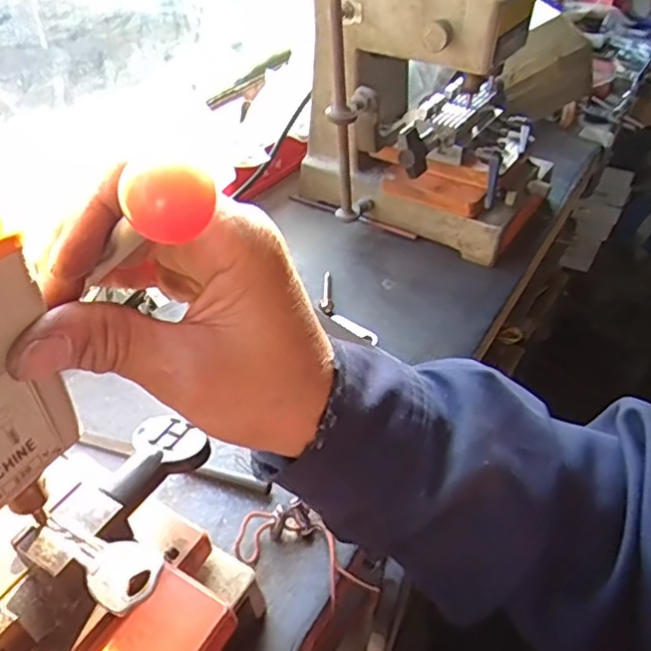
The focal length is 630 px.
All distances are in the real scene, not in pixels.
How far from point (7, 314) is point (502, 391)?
0.198 meters

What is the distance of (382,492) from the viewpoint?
0.837 ft

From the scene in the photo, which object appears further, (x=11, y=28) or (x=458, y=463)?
(x=11, y=28)

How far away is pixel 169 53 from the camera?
0.619m

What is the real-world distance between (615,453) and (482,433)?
3.74 inches

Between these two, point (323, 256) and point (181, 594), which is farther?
point (323, 256)

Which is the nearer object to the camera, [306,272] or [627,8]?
[306,272]

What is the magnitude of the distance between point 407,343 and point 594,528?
0.228 metres

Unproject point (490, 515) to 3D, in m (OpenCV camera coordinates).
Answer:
(0.070, 0.080, 0.265)

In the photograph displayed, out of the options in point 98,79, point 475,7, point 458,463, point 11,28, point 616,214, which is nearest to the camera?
point 458,463

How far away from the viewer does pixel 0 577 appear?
0.276m

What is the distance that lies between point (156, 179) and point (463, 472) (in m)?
0.164

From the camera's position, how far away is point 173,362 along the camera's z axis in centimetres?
20.7

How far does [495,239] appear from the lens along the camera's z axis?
0.534 metres

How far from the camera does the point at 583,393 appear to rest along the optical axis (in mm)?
1193

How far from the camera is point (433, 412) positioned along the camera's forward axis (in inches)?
10.36

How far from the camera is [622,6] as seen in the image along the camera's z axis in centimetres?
62.0

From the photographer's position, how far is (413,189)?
21.77 inches

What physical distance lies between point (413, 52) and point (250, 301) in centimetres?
35.3

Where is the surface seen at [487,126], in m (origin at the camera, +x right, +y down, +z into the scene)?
(0.143, -0.176, 0.550)

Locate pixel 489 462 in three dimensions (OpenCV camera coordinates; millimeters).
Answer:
(67, 55, 254)

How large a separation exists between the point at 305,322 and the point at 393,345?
10.68 inches

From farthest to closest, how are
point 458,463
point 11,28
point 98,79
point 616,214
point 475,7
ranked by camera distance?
point 616,214
point 98,79
point 11,28
point 475,7
point 458,463
